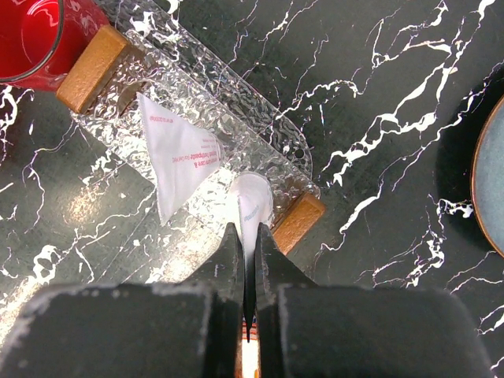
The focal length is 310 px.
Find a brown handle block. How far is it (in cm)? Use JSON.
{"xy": [298, 221], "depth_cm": 21.6}
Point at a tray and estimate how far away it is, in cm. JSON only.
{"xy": [252, 110], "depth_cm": 27.9}
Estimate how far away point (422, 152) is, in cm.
28.9
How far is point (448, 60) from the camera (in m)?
0.27
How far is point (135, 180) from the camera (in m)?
0.29
